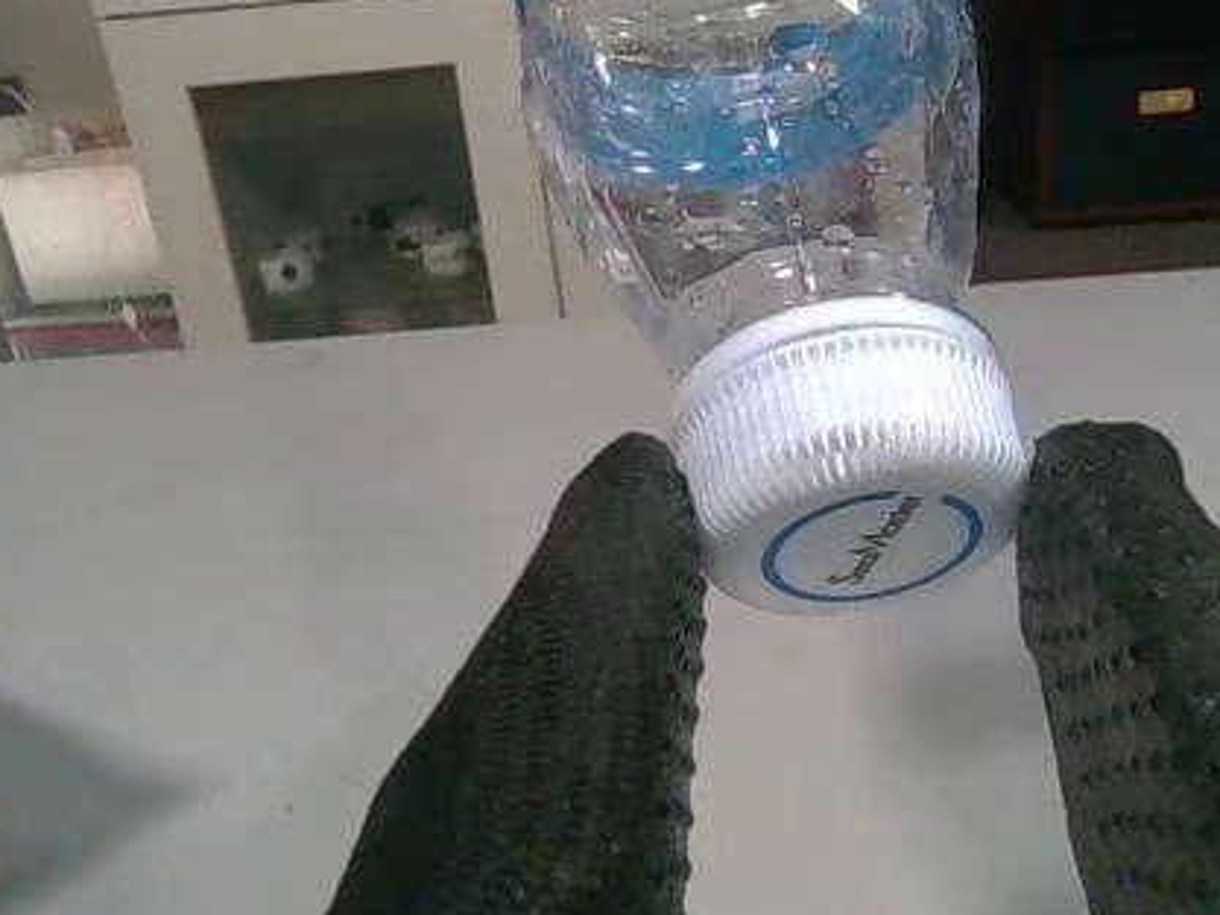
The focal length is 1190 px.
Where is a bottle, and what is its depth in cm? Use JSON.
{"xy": [750, 97], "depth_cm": 11.7}
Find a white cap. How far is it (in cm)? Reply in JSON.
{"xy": [849, 439], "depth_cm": 9.1}
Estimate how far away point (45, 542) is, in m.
0.405
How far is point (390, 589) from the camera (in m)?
0.350
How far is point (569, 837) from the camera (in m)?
0.061
